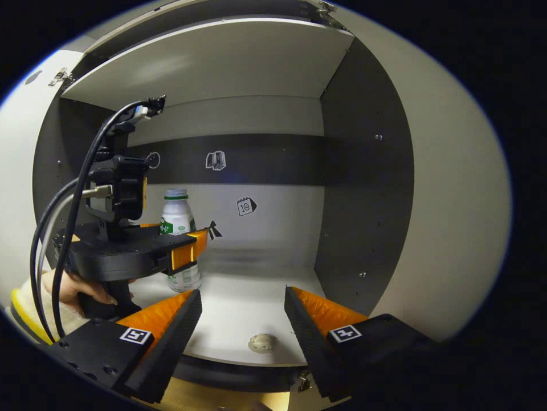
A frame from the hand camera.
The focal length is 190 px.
Assess if the spot at (305, 337) is at a larger distance from the camera than the spot at (389, 257). Reply YES or NO. Answer: NO.
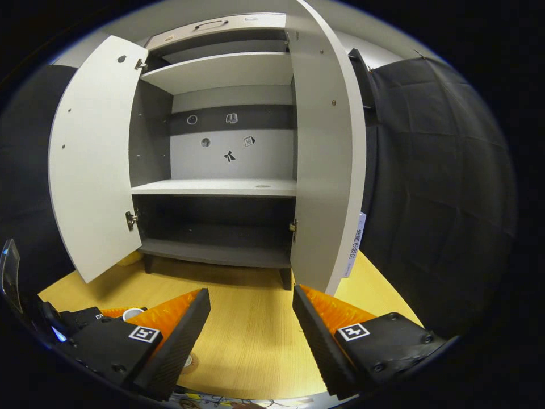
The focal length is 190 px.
Assess if the spot at (170, 314) is at a larger distance from the camera than the spot at (149, 221). Reply YES or NO. Answer: NO.
